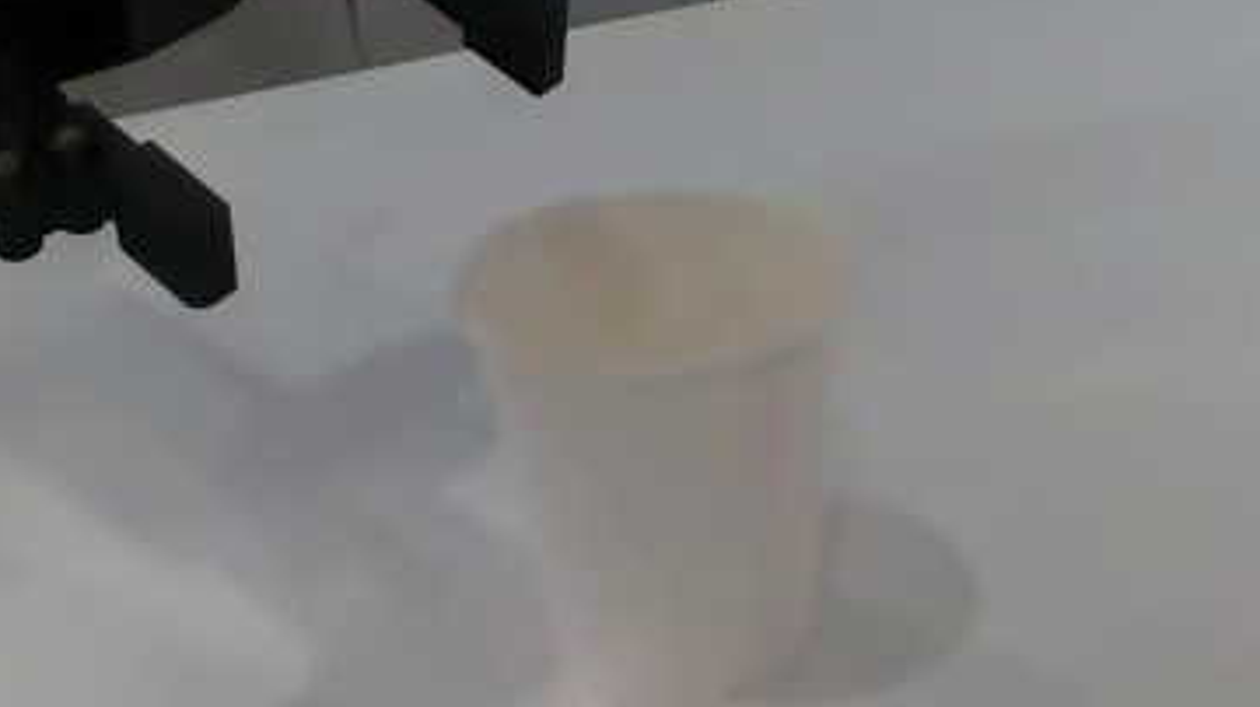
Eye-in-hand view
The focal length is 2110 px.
Hey, how wide's the cup?
A: 3.8 inches B: 2.4 inches
B
The length of the cup is what?
A: 13.2 inches B: 3.9 inches C: 2.1 inches D: 7.2 inches
B
